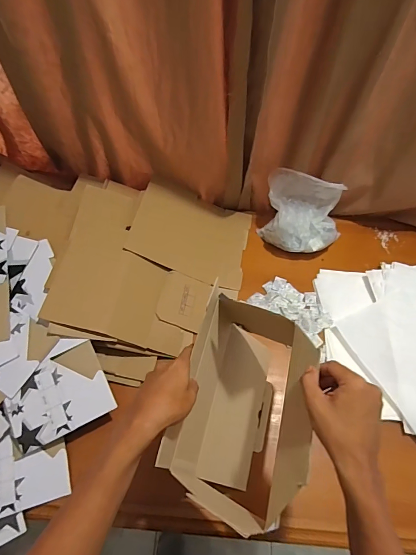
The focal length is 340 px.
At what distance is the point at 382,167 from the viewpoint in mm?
860

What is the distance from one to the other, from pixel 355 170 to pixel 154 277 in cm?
58.9

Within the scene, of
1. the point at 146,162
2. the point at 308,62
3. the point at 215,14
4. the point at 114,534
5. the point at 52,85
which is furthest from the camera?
the point at 114,534

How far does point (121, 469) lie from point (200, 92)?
0.679 m

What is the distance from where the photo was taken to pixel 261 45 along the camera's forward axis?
603mm

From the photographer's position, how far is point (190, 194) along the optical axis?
1.004 metres

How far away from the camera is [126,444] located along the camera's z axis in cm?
38.6

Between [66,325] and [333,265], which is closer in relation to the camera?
[66,325]

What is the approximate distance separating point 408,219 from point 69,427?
1.027m

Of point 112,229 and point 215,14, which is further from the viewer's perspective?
point 112,229

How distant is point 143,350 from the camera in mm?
756

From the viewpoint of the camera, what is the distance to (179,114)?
761 millimetres

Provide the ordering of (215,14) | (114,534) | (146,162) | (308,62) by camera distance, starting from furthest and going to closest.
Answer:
(114,534) > (146,162) > (308,62) > (215,14)

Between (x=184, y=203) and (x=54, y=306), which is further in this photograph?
(x=184, y=203)

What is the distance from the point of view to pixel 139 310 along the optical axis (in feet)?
2.525

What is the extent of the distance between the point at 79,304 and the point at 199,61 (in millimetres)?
535

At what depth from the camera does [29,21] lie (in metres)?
0.649

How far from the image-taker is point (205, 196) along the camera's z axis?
3.308 ft

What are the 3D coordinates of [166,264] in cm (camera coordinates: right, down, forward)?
(-10.4, -3.2, 85.6)

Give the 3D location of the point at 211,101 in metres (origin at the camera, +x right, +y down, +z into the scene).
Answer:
(0.008, -0.370, 0.724)

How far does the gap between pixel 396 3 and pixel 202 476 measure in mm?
817

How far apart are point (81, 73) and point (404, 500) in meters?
1.055

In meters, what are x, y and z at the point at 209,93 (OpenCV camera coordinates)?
(0.004, -0.379, 0.709)
